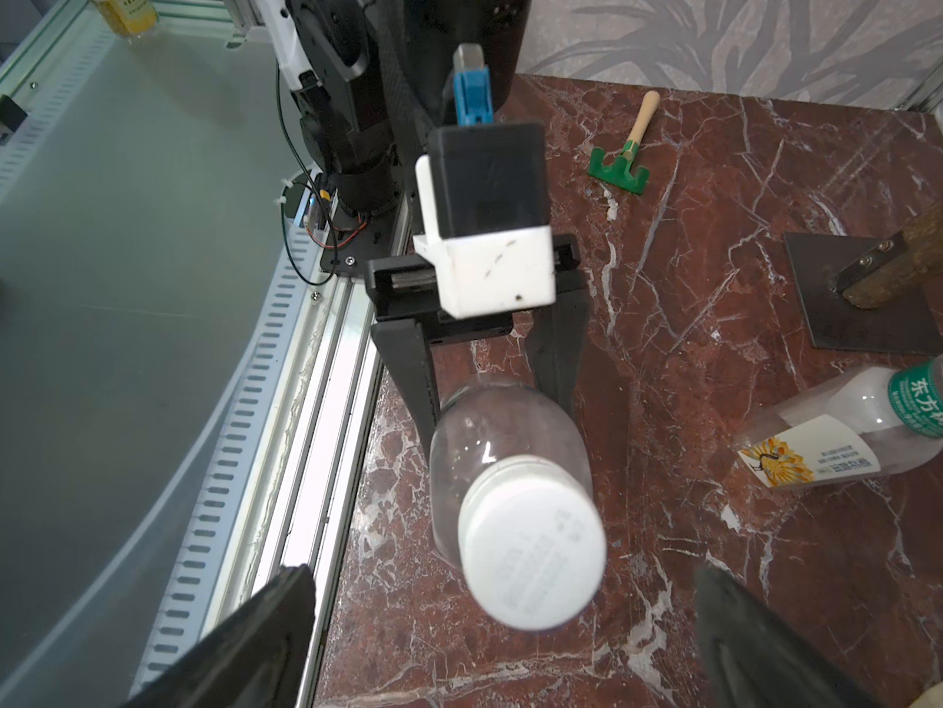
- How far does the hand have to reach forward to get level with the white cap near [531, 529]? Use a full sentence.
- In the pointing direction, the distance still to close between the jaws and the white cap near [531, 529] is 0.5 in.
